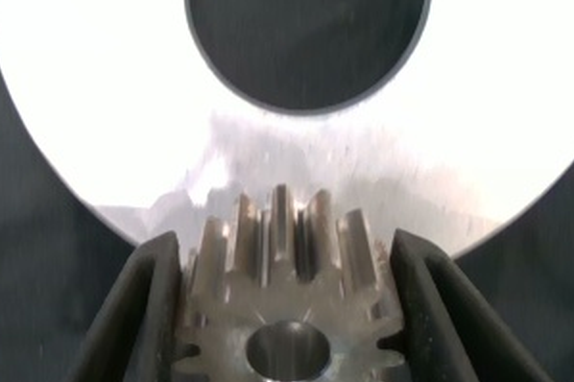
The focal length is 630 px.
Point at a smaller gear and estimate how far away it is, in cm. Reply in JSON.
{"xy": [287, 334], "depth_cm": 11.4}
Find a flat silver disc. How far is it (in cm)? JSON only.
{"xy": [100, 108], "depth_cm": 14.3}
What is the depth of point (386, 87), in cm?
13.6
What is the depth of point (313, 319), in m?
0.105
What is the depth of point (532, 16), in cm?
12.6
